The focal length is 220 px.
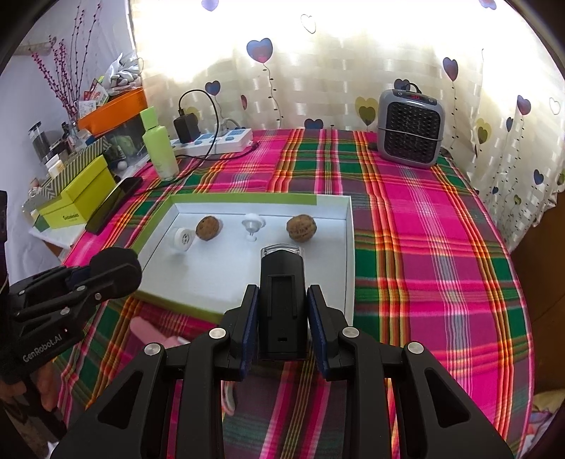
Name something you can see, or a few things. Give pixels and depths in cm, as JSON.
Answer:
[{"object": "white tape roll", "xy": [184, 240], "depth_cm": 23.9}, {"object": "grey heater", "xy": [409, 130], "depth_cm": 27.6}]

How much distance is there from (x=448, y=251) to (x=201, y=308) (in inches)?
10.46

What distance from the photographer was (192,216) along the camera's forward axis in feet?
0.945

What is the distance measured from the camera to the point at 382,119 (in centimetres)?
29.3

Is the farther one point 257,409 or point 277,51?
point 277,51

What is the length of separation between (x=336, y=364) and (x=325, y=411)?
0.103 meters

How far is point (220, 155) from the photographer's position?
417 millimetres

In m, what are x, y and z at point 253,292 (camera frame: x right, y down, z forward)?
(-0.014, 0.029, 0.110)

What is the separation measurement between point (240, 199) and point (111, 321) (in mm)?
224

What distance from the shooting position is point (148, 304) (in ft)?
0.657

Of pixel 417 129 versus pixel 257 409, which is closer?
pixel 257 409

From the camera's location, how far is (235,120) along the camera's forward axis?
1.704ft

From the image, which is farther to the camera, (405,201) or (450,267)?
(405,201)

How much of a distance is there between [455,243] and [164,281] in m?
0.352

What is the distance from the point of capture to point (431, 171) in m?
0.312

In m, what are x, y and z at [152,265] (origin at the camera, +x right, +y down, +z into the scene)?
(-0.161, 0.036, 0.237)

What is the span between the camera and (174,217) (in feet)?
0.945

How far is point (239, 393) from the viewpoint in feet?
0.455
